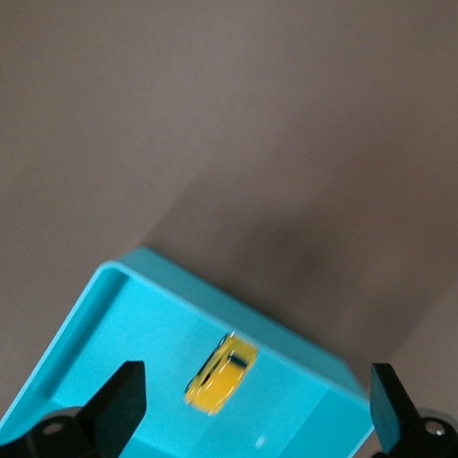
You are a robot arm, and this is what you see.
Which way must you shift to be aligned with the car near <221, 373>: left or right? -> The car near <221, 373>? left.
In the approach direction, what's the distance between the fingertips and the car near <221, 373>? No need to be exact. -> About 25 cm, forward only.
